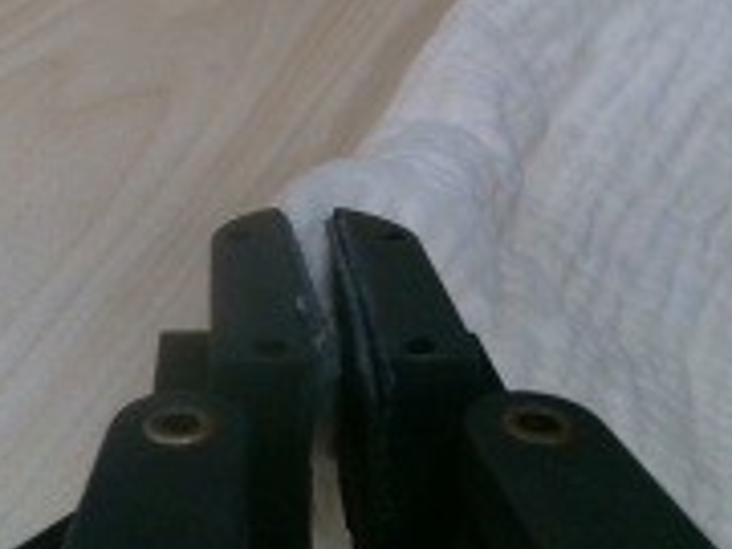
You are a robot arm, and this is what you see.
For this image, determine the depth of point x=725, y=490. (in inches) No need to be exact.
8
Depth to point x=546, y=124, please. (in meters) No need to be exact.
0.23
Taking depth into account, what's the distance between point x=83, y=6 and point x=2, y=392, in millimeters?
93
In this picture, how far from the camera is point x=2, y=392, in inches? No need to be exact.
6
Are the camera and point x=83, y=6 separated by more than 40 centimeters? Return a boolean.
false
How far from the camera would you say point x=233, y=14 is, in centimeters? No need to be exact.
21
